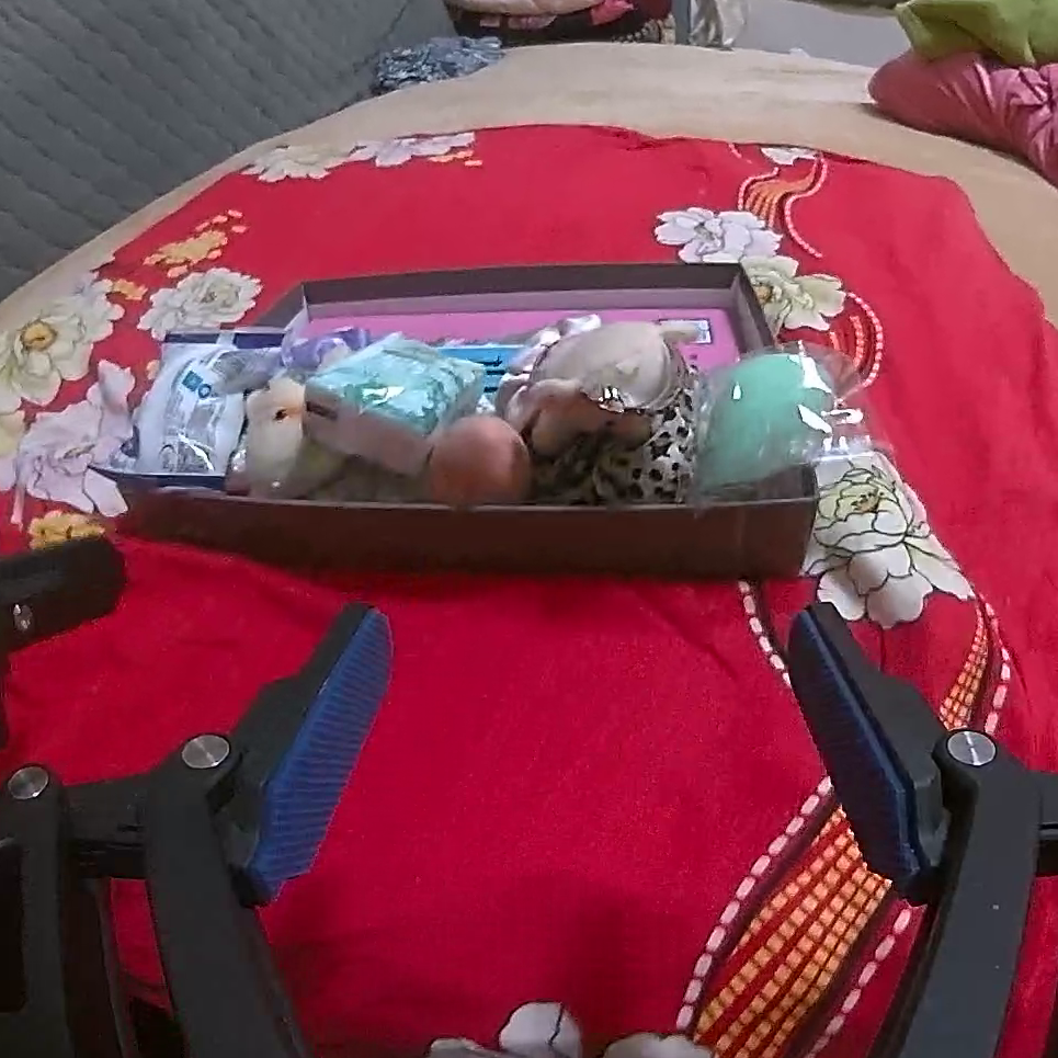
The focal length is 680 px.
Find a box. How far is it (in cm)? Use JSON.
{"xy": [761, 535], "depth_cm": 23.8}
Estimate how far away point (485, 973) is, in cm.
14.1
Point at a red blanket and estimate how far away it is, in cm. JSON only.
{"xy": [591, 867], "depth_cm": 16.6}
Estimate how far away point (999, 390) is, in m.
0.34
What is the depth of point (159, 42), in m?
0.69
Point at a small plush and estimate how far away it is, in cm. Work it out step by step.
Location: (481, 461)
Edges: (427, 464), (529, 456)
Size in pixels = √((529 − 427)² + (464 − 456)²) = 102 px
Physical size ≈ 3.7 cm
Depth = focal length × physical size / size in pixels = 680 × 3.7 / 102 = 24.7 cm
